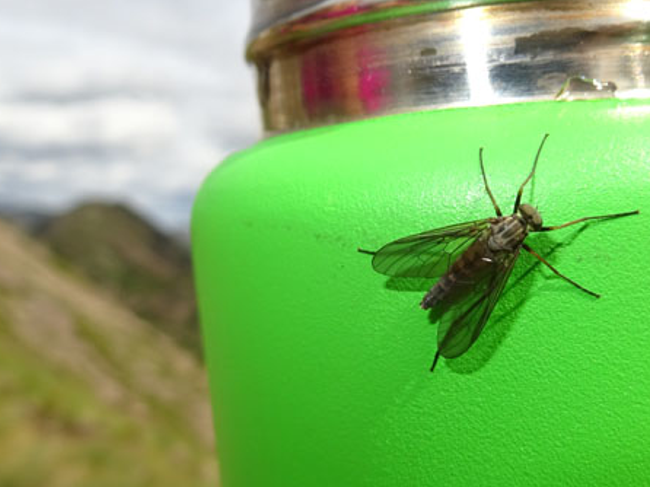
**Question:** Please tell me the depth of point (353, 215) as seen from the camera. Answer in metres. Tell me briefly.
**Answer:** Somewhere near 0.117m.

**Question:** From where this photo was taken, how far away is the fly's wing at (427, 250)? Answer in metres. Tell me briefly.
**Answer:** Approximately 0.116m.

**Question:** What's the straight distance from the fly's wing at (427, 250) over to the fly at (471, 263)? Answer in metres. Answer in a sentence.
**Answer:** They're about 0.005m apart.

**Question:** Where along the depth axis is the fly at (471, 263), counting from the camera? Answer in metres. Tell me briefly.
**Answer:** 0.116m or so.

